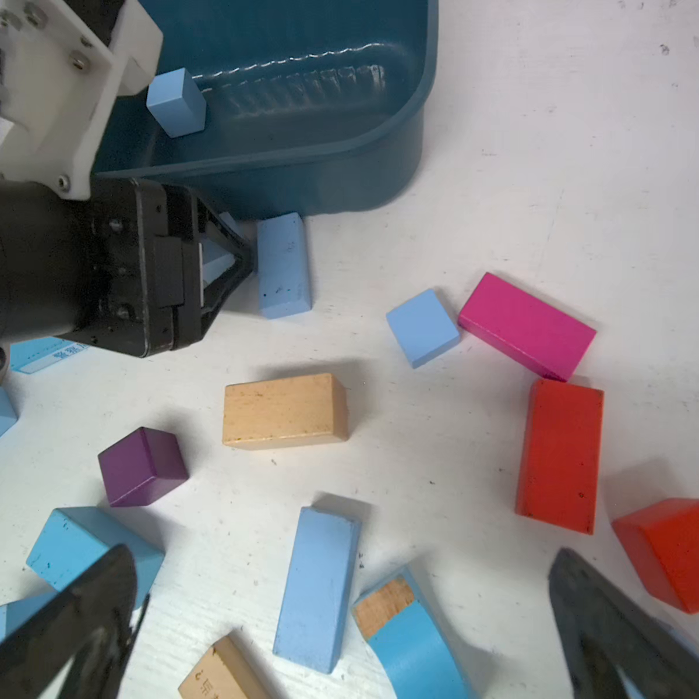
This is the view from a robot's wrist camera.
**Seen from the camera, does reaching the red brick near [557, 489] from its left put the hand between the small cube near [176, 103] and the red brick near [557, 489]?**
yes

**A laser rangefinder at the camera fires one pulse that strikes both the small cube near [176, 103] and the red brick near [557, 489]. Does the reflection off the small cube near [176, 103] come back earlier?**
no

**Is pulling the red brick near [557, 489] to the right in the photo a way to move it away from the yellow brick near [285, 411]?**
yes

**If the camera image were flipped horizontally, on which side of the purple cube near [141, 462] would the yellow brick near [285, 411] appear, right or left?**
left

